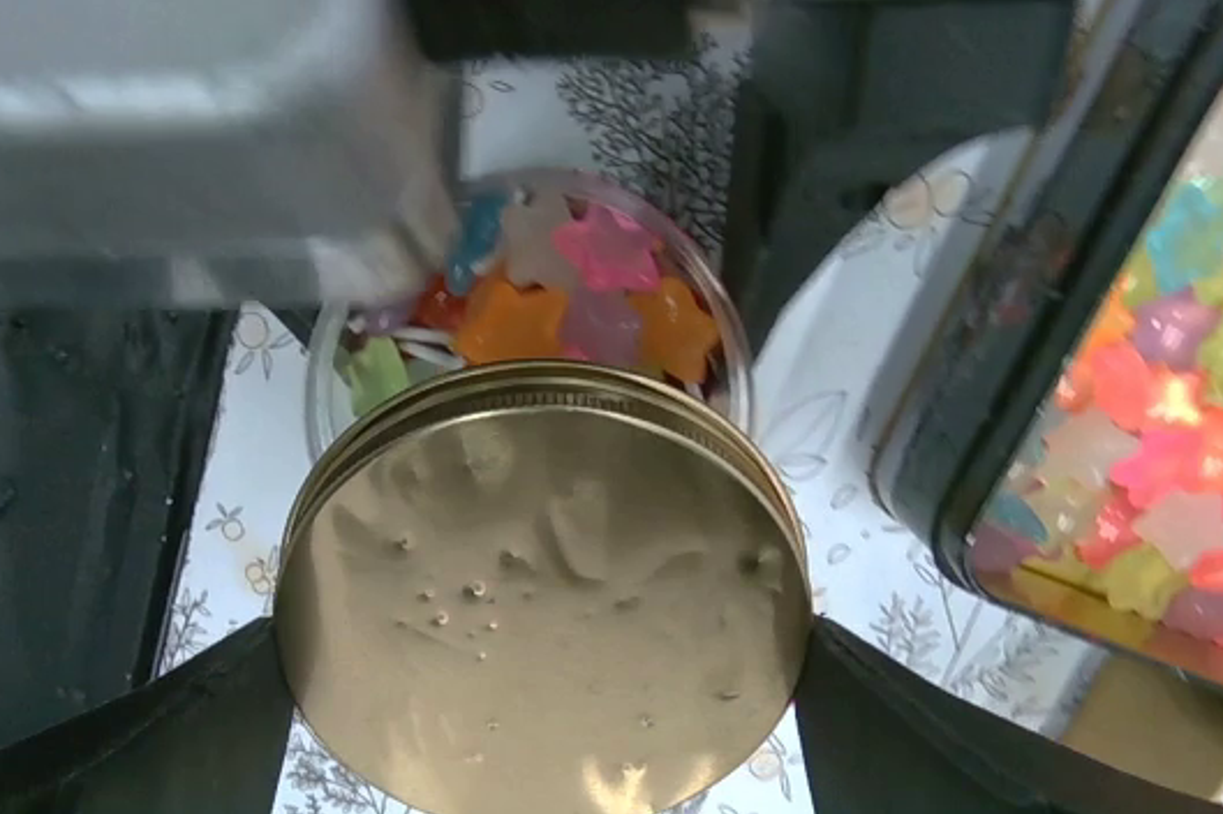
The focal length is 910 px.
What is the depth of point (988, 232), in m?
0.208
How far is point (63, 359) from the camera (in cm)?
22.3
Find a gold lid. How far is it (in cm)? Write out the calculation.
Location: (546, 604)
Opposite edges: (278, 597), (808, 597)
Span in the image = 808 - 278 = 530 px
Real span ~ 7.7 cm
Depth = focal length * real span / span in the image = 910 * 7.7 / 530 = 13.2 cm
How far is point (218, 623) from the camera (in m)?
0.244
